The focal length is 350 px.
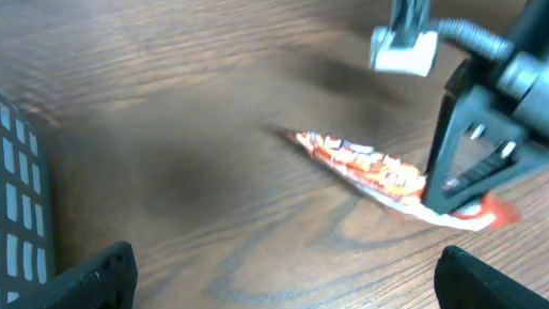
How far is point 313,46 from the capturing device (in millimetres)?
428

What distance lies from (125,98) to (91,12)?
0.138 meters

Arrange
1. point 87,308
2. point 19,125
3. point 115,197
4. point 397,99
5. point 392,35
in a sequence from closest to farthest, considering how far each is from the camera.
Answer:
point 87,308, point 392,35, point 19,125, point 115,197, point 397,99

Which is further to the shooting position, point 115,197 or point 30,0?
point 30,0

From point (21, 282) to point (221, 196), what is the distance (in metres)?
0.165

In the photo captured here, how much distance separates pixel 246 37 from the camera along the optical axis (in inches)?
16.78

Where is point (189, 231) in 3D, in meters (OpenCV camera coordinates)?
(-0.079, 0.071, 0.329)

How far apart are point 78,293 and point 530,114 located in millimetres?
217

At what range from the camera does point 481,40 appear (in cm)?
19.4

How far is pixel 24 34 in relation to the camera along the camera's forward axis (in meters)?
0.406

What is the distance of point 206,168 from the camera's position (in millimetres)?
355

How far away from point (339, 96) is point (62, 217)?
0.307 m

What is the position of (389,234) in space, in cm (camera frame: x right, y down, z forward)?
(11.4, 7.9, 34.2)

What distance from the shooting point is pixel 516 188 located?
1.229 feet

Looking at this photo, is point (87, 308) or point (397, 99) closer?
point (87, 308)

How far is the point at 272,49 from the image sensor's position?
16.63 inches

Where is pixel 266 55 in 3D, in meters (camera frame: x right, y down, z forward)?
(-0.009, -0.121, 0.418)

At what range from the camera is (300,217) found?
0.342 m

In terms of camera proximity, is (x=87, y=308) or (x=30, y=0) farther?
(x=30, y=0)

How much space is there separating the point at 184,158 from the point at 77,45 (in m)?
0.196

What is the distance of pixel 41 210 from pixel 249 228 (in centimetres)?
17.6

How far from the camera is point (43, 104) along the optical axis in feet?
1.220

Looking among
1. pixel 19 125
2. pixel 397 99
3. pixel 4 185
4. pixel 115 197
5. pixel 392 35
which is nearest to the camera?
pixel 392 35
